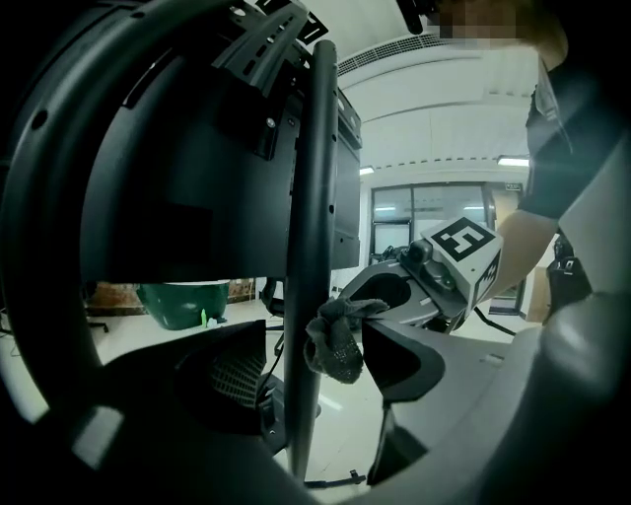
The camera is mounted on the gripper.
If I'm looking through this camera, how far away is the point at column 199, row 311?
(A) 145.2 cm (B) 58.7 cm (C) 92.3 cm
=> A
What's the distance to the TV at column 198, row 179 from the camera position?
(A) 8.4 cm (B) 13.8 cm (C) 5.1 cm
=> B
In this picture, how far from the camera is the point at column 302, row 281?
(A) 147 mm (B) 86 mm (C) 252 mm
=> A
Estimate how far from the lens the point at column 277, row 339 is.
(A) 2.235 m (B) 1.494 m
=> B
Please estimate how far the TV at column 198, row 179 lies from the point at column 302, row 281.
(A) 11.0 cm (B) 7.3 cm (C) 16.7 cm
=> C
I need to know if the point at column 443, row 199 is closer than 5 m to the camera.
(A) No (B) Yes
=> B
